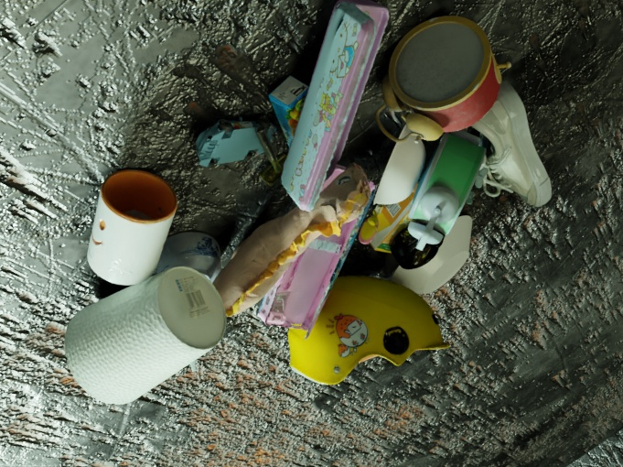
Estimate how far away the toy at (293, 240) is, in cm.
101.0
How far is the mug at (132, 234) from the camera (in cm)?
93.6
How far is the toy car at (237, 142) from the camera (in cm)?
94.3
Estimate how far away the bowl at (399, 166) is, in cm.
106.7
